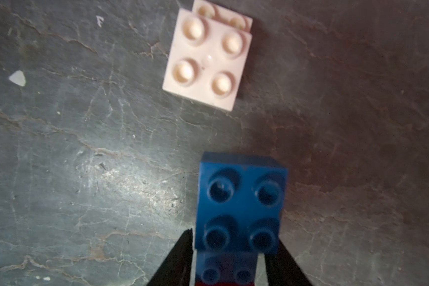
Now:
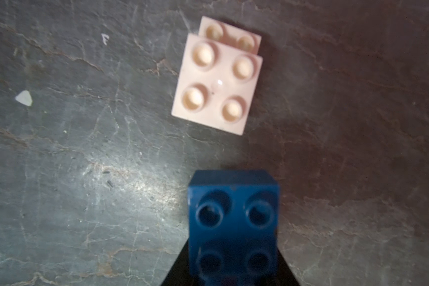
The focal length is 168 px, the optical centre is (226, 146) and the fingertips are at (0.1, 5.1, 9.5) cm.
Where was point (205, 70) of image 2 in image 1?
[195, 45]
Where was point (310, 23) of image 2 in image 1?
[301, 11]
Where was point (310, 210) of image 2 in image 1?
[301, 196]
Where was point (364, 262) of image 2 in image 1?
[354, 249]
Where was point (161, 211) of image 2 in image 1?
[154, 195]
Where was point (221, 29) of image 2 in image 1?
[213, 9]
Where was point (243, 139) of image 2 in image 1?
[235, 124]
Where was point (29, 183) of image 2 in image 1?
[21, 164]
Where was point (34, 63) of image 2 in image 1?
[29, 43]
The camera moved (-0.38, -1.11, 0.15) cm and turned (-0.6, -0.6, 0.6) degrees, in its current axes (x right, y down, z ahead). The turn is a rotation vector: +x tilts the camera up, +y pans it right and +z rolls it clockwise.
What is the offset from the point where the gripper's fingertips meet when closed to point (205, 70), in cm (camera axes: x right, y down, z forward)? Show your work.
Match in image 1: (195, 45)
Lens distortion: small
With the camera's turn undone = (195, 45) rotated by (0.6, 0.6, -0.6) degrees = (196, 43)
Parallax in y = 43 - 70 = -27 px
Pixels from centre = 43 - 146 = -103 px
Depth = (focal length · move down - pixels from centre · move ahead) / parallax = (168 · (-1.11) - (-103) · 0.15) / (-27) = (-186.48 - (-15.45)) / (-27) = -171.03 / (-27) = 6.3 cm
Right of the camera ≈ -0.8 cm
Down from the camera ≈ -2.7 cm
From the fingertips = (right, down, depth) - fingertips = (-0.8, -2.7, 6.3) - (0.1, 5.1, 9.5) = (-0.9, -7.8, -3.2) cm
Between the fingers? no
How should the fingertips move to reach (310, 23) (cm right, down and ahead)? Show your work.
Match in image 1: (301, 11)
Lens distortion: small
With the camera's turn undone = (301, 11) rotated by (0.6, 0.6, -0.6) degrees = (302, 7)
Parallax in y = 7 - 23 = -16 px
Pixels from centre = 7 - 146 = -139 px
Depth = (focal length · move down - pixels from centre · move ahead) / parallax = (168 · (-1.11) - (-139) · 0.15) / (-16) = (-186.48 - (-20.85)) / (-16) = -165.63 / (-16) = 10.4 cm
Right of the camera ≈ 5.3 cm
Down from the camera ≈ -7.1 cm
From the fingertips = (right, down, depth) - fingertips = (5.3, -7.1, 10.4) - (0.1, 5.1, 9.5) = (5.2, -12.2, 0.9) cm
Between the fingers? no
